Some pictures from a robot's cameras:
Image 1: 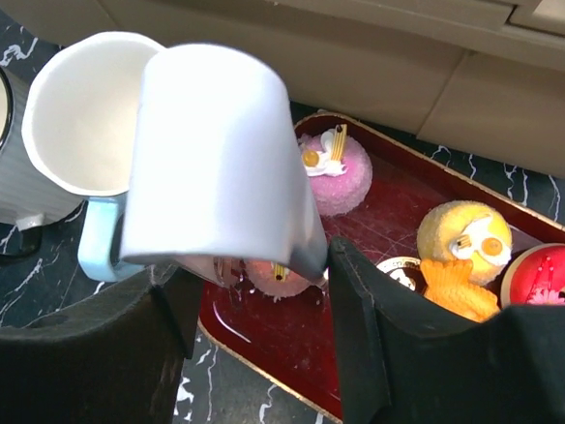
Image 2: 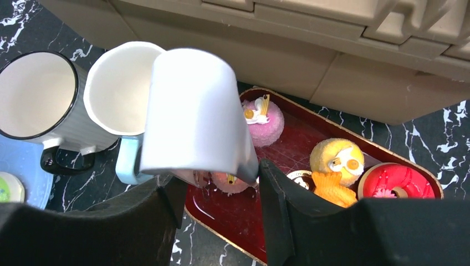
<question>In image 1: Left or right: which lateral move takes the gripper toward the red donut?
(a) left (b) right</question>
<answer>(b)</answer>
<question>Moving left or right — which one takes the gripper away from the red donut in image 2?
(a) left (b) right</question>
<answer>(a)</answer>
